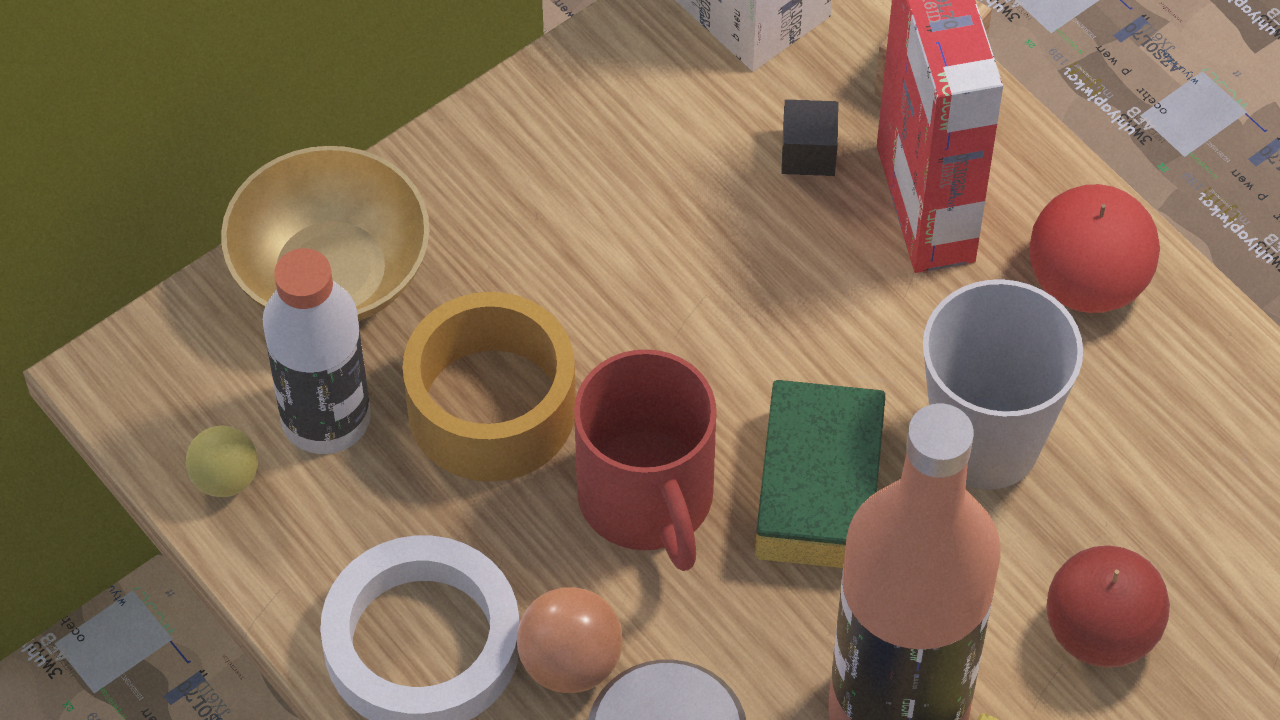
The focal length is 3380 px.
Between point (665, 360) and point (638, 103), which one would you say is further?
point (638, 103)

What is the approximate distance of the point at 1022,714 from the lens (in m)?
1.821

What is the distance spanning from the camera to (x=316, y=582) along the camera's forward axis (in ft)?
6.109

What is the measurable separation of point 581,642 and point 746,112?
393 mm

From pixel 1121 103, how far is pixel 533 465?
4.300 ft

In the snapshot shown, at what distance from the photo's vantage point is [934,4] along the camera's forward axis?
6.051ft

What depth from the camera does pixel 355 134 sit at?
2571 mm

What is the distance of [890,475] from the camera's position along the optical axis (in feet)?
6.221

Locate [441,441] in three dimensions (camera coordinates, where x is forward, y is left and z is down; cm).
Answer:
(187.1, 11.0, 4.5)

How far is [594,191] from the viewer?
199.5 cm

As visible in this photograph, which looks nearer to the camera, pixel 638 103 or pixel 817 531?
pixel 817 531

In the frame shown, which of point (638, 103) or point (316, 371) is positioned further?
point (638, 103)

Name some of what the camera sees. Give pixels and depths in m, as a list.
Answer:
- mug [646,431]: 1.906 m
- bottle [316,355]: 1.813 m

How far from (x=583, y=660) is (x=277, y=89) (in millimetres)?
793

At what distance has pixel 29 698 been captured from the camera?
2.765 meters

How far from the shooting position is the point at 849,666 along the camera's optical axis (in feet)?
5.681

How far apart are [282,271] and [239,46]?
2.064 ft

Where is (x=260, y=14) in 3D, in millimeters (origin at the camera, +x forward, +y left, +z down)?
(2374, 266, -242)
